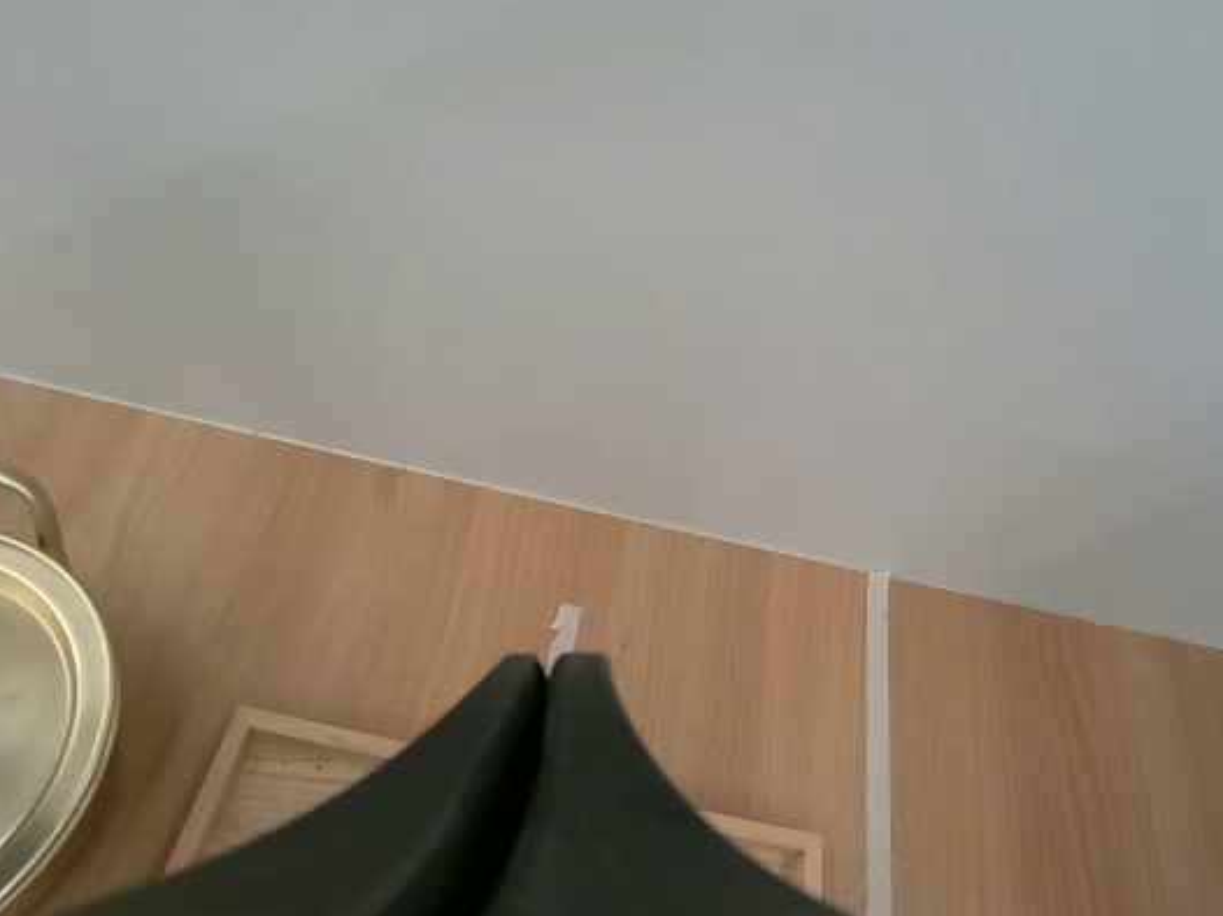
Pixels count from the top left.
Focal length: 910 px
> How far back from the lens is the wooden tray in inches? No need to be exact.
15
